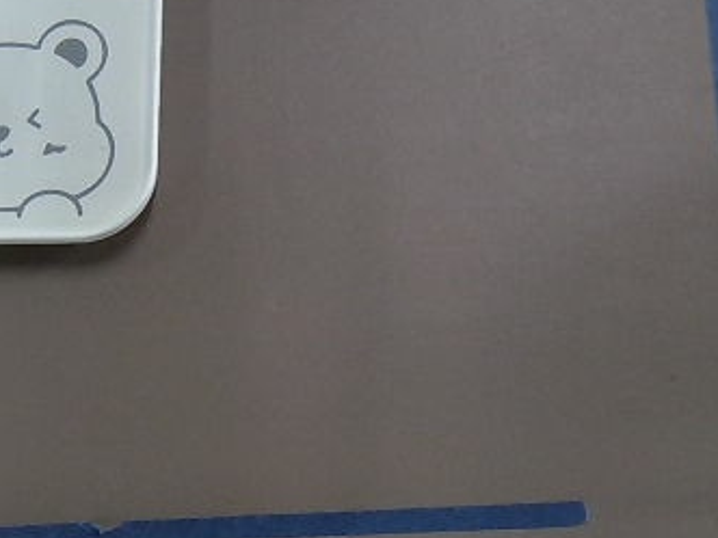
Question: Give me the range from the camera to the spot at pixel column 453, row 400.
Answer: 40.4 cm

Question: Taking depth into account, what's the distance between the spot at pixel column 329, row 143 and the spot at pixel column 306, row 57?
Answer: 4.1 cm

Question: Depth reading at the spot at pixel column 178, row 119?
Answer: 43.7 cm

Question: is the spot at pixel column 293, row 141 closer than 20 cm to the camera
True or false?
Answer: False

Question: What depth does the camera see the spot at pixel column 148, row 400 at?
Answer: 40.7 cm

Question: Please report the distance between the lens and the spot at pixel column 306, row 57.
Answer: 44.3 cm

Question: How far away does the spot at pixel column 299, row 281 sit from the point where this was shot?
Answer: 41.8 cm

